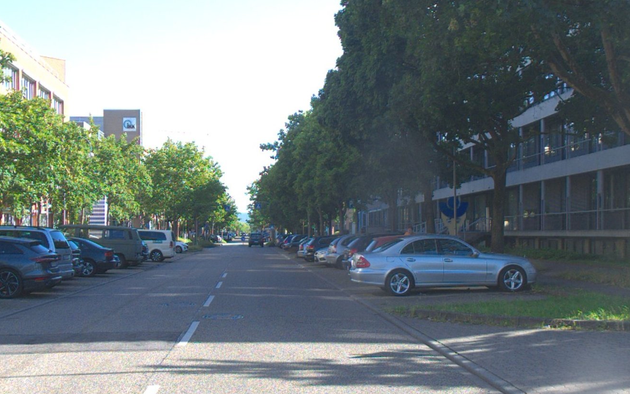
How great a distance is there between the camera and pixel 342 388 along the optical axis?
7.83 metres

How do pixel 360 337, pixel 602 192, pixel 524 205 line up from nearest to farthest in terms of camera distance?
pixel 360 337 < pixel 602 192 < pixel 524 205

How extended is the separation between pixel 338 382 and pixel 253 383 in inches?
35.5

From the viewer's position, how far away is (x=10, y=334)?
12.1 metres

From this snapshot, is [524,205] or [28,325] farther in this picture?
[524,205]

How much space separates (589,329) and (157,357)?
619cm

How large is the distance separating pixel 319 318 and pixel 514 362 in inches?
224

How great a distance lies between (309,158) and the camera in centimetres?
4968

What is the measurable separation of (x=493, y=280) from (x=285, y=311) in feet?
21.0

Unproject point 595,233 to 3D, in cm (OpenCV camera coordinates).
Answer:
(1428, 179, 4005)

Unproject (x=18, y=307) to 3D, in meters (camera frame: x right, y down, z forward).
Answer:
(-6.65, 2.35, 16.91)

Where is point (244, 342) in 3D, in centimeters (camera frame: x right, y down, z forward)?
(-102, 200, 1101)

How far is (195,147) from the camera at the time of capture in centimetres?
7425

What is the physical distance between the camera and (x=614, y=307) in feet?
42.7

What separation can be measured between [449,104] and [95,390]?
14542 mm

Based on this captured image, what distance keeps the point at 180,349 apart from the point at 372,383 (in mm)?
3244

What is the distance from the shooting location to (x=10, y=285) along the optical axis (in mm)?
18693

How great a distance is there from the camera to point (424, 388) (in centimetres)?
795

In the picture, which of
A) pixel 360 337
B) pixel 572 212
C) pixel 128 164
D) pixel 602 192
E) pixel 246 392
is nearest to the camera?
pixel 246 392

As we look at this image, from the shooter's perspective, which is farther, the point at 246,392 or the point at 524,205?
the point at 524,205

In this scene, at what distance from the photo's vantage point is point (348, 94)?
28.0 metres

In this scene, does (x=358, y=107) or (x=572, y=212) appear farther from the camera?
(x=572, y=212)

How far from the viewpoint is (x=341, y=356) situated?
984cm
